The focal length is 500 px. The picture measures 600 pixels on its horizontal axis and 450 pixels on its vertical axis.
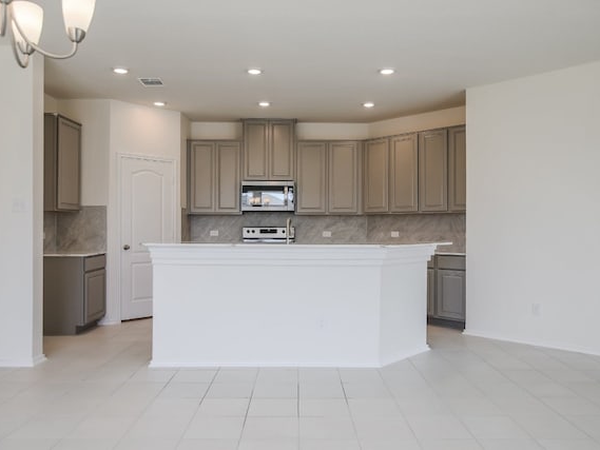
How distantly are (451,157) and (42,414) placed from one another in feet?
15.8

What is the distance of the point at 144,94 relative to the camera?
18.2ft

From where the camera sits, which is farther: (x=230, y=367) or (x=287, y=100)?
(x=287, y=100)

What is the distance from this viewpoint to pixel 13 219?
404cm

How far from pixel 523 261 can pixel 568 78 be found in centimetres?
178

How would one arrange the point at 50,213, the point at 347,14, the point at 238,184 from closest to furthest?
the point at 347,14 → the point at 50,213 → the point at 238,184

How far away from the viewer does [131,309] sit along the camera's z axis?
5.95 meters

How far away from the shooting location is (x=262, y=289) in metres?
3.99

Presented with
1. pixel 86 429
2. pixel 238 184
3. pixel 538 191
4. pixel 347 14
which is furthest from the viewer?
pixel 238 184

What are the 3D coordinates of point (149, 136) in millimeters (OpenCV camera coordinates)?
(-1875, -1101, 6154)

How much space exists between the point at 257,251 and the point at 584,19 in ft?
9.57

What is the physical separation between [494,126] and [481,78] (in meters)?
0.52

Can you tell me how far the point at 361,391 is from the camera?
3.42 m

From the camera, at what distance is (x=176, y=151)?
6.40 meters

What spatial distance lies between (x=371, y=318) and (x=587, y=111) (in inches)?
109

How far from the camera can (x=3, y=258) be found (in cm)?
403

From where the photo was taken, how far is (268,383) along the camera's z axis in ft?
11.7

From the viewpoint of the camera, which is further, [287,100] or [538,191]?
[287,100]

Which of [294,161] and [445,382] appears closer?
[445,382]

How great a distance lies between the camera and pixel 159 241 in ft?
20.2

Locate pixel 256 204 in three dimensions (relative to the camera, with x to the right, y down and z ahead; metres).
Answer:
(-0.58, -0.27, 6.68)

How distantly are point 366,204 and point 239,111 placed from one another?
209cm

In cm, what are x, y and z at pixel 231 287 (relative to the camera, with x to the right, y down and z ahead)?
(-55, 50, 399)
